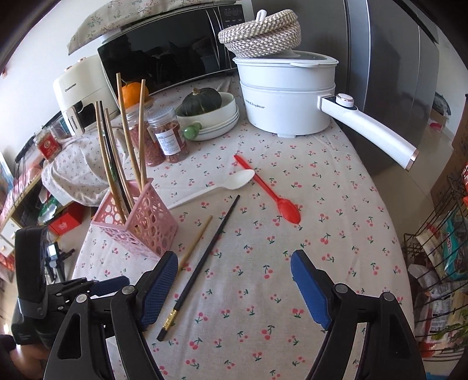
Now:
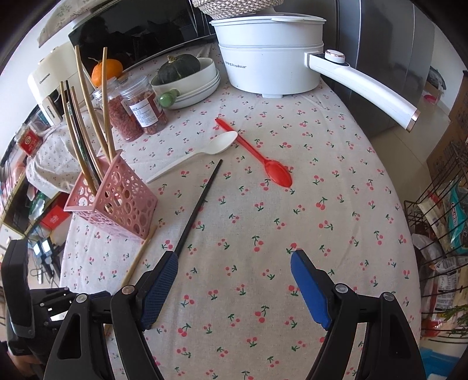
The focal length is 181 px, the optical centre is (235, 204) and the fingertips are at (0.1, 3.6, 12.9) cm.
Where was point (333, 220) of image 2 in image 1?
[334, 253]
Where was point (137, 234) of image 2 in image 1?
[158, 255]
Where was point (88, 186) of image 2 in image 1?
[115, 206]
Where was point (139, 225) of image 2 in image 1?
[161, 248]
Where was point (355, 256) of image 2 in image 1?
[353, 285]
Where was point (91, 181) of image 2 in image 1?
[119, 202]
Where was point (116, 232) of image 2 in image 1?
[137, 251]
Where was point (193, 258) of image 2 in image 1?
[209, 281]
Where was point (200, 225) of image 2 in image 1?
[218, 253]
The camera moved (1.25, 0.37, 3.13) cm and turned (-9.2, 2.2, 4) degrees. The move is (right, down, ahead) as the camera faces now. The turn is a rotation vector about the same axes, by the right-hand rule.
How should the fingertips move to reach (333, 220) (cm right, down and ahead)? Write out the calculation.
Match in image 1: (334, 253)
Lens distortion: too large to triangulate
Depth: about 19.1 cm
Right of the camera: about 11.6 cm
Down from the camera: about 1.9 cm
From the fingertips = (right, down, depth) - fingertips = (11.6, 1.9, 19.1) - (0.1, 3.6, 12.9) = (11.5, -1.7, 6.2) cm
Would closing now pinch that exact spot? no
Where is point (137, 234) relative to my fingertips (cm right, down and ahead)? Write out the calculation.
Match in image 1: (158, 255)
Lens distortion: too large to triangulate
Depth: about 20.2 cm
Right of the camera: about -12.4 cm
Down from the camera: about 3.8 cm
From the fingertips = (right, down, depth) - fingertips = (-12.4, 3.8, 20.2) - (0.1, 3.6, 12.9) = (-12.5, 0.2, 7.3) cm
Would closing now pinch that exact spot? no
